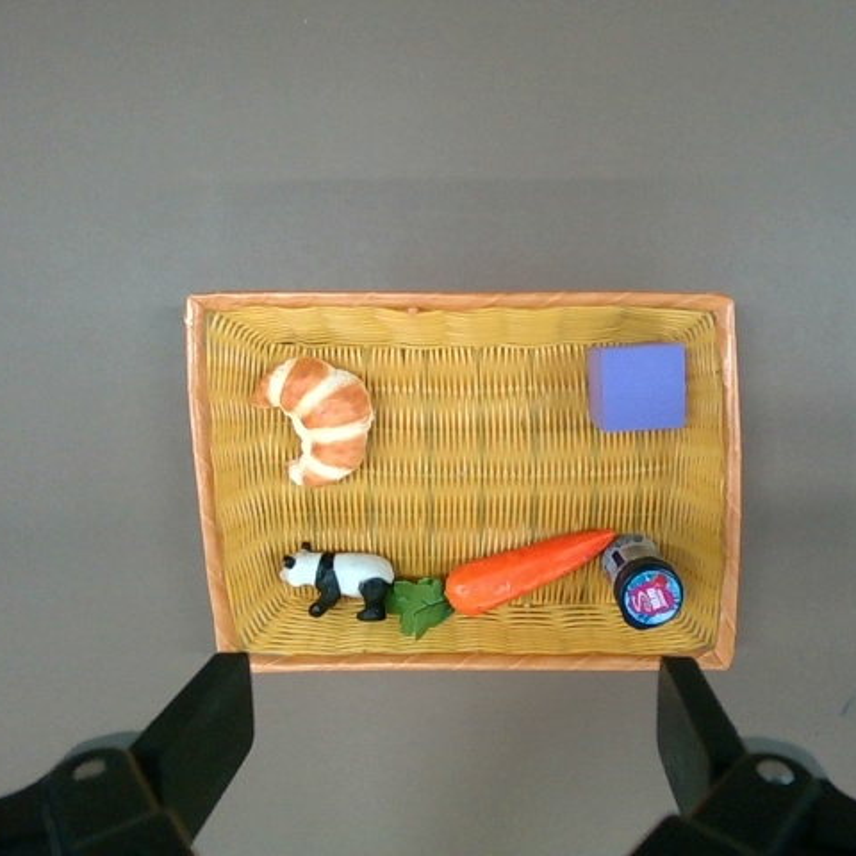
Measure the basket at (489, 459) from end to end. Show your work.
Real size ~ 39.6 cm
Endpoints: (198, 481), (739, 481)
Apparent size = 739 - 198 = 541 px
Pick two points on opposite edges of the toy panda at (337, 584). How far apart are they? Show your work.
Real size ~ 8.7 cm
Endpoints: (280, 574), (387, 593)
Apparent size = sqrt((387 - 280)**2 + (593 - 574)**2) = 109 px
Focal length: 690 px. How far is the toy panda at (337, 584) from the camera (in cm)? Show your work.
Depth = focal length * real size / apparent size = 690 * 8.7 / 109 = 55.1 cm
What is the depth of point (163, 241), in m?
0.547
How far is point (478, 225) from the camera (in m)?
0.550
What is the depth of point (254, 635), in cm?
53.8
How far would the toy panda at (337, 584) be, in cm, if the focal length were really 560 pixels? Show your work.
Depth = focal length * real size / apparent size = 560 * 8.7 / 109 = 44.7 cm
